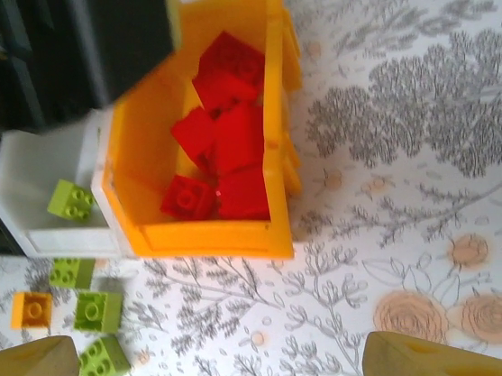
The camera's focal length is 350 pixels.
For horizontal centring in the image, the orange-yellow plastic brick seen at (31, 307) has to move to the right.
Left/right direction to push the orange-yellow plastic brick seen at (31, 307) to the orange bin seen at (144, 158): right.
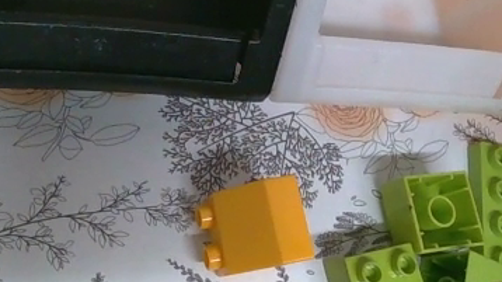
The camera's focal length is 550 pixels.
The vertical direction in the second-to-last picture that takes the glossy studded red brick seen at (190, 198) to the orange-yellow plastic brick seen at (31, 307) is down.
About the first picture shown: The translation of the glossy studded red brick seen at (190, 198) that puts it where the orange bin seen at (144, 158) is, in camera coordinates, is 34 mm left, 30 mm up and 7 mm back.
